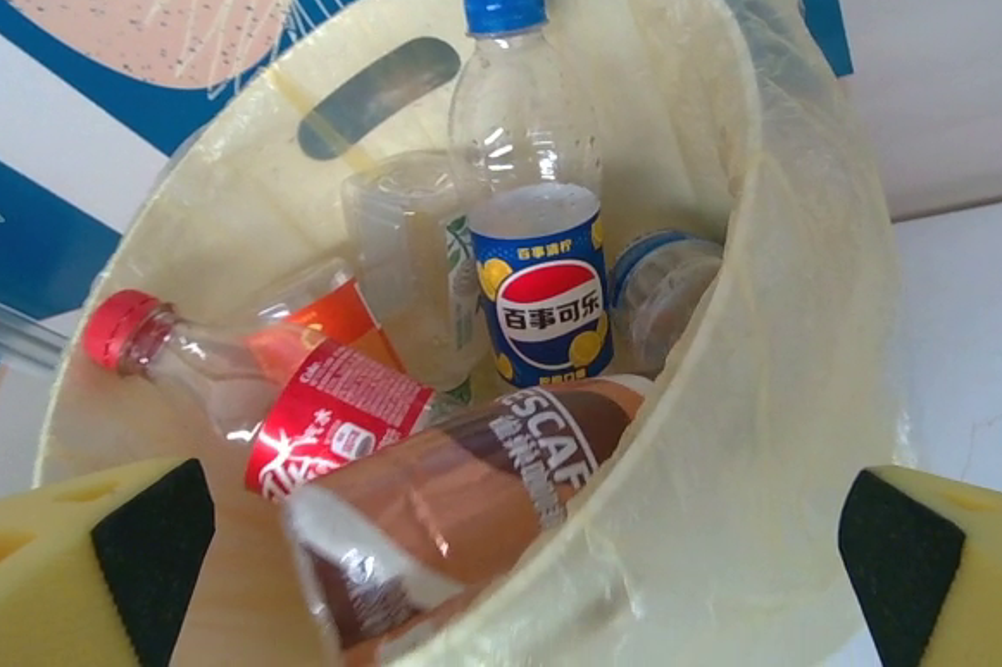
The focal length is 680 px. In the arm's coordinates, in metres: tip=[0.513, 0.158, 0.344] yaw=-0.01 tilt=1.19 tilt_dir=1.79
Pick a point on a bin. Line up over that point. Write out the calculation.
Bin: pixel (694, 555)
Spot straight below the gripper: (618, 552)
Offset right in the picture ≈ 0.009 m
Offset up in the picture ≈ 0.002 m
Picture right, in the arm's axes = (cos(yaw), sin(yaw)) = (cos(-0.01), sin(-0.01)) = (1.000, -0.010)
Picture up, in the arm's axes = (-sin(yaw), cos(yaw)) = (0.010, 1.000)
Move = offset right × picture right + offset up × picture up = 0.009 × (1.000, -0.010) + 0.002 × (0.010, 1.000) = (0.009, 0.002) m
New position = tip + move = (0.513, 0.158) + (0.009, 0.002) = (0.522, 0.160) m
Length of the move = √(0.009² + 0.002²) = 0.009 m
Lined up already (within 0.02 m)? 0.009 < 0.02, so yes
